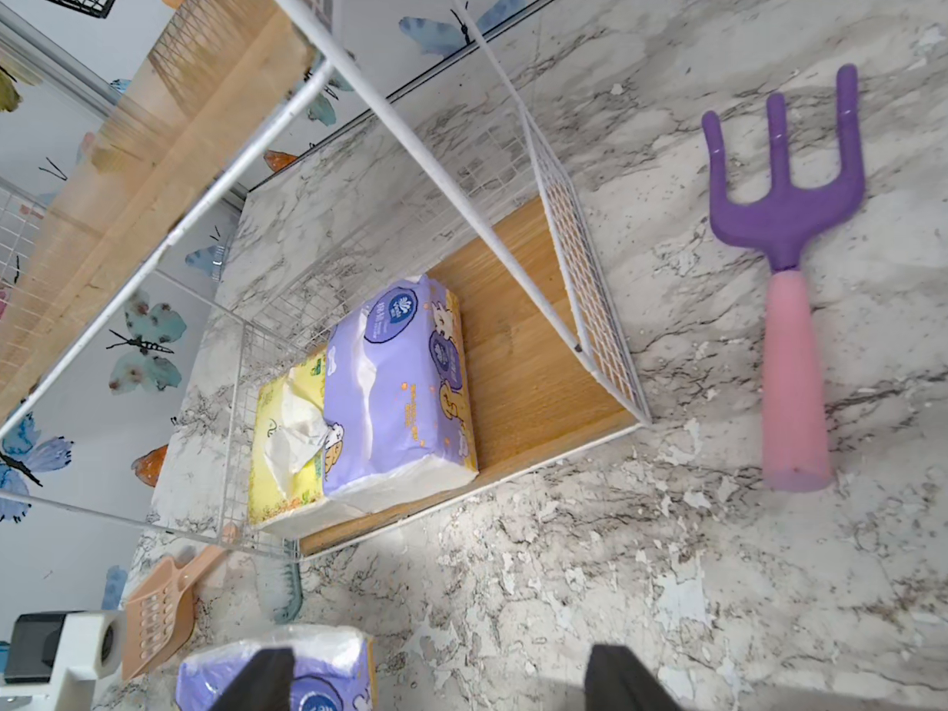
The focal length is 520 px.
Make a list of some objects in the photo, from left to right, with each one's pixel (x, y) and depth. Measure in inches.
1. yellow tissue pack: [305, 509], 14.7 in
2. purple tissue pack: [396, 406], 12.8 in
3. purple garden fork: [780, 225], 11.0 in

